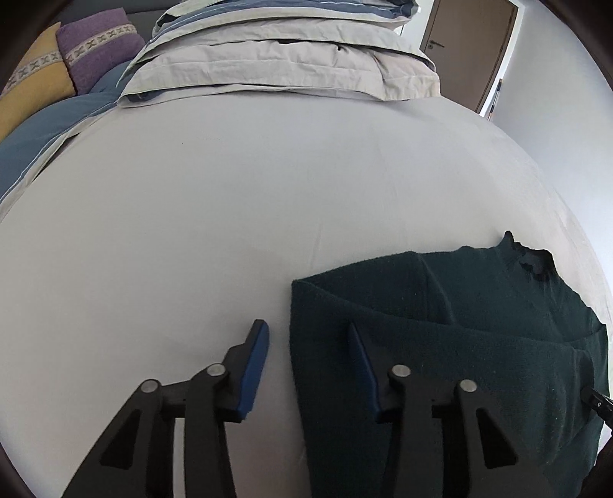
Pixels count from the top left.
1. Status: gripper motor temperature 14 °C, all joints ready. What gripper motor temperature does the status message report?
The status message reports a gripper motor temperature of 14 °C.
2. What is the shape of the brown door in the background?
A tall rectangle
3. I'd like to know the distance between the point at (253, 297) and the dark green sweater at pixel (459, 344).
Approximately 14.6 cm.
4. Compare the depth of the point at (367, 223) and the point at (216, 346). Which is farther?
The point at (367, 223) is farther.
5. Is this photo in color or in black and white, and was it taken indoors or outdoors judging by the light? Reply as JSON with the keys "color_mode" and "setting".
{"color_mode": "color", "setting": "indoors"}
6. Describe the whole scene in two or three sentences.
A dark green garment lies on a bed covered with a white sheet, with a dark two-fingered gripper reaching in from the bottom of the view. Folded bedding sits at the far side of the bed, with yellow and purple cushions at the upper left. A brown door and a pale wall are visible at the upper right.
